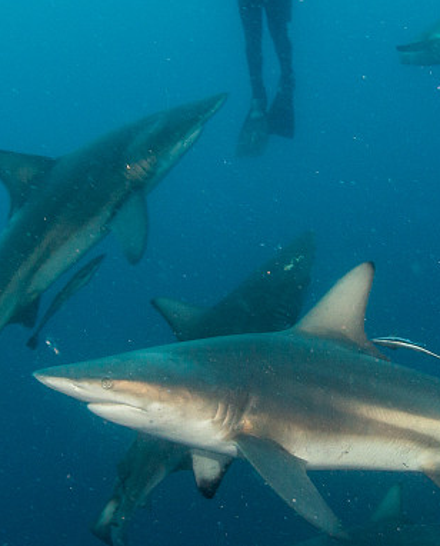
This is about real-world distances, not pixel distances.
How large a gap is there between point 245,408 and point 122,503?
1873 millimetres

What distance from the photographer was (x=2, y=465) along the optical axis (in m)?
17.2

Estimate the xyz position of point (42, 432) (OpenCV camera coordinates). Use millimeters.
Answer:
(-4565, 4183, 17381)

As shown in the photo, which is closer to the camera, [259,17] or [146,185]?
[146,185]

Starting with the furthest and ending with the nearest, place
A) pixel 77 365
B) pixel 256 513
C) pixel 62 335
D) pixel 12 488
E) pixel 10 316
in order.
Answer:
pixel 62 335 > pixel 12 488 > pixel 256 513 > pixel 10 316 > pixel 77 365

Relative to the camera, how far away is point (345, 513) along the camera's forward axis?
33.1 feet

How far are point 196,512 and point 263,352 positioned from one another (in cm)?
956

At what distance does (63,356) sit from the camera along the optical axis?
21.7m

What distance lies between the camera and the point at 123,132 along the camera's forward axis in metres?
6.03

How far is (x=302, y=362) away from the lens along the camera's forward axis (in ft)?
11.2

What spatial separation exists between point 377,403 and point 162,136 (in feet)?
11.6

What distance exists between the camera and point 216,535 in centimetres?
1160

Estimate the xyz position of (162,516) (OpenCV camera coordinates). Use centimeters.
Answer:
(-107, 466, 1235)

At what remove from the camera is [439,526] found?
6.42m

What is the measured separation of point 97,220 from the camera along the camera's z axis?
18.9 feet

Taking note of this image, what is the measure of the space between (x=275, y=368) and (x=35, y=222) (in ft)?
9.74

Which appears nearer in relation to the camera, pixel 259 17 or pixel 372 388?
pixel 372 388

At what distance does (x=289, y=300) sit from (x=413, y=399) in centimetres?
258

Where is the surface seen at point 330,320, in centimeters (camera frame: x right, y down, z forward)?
(66, 29, 376)

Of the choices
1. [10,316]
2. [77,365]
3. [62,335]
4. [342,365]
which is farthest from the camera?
[62,335]

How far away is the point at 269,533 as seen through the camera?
11.1 m

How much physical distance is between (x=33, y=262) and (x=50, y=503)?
1127 cm

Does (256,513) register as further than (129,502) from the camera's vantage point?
Yes
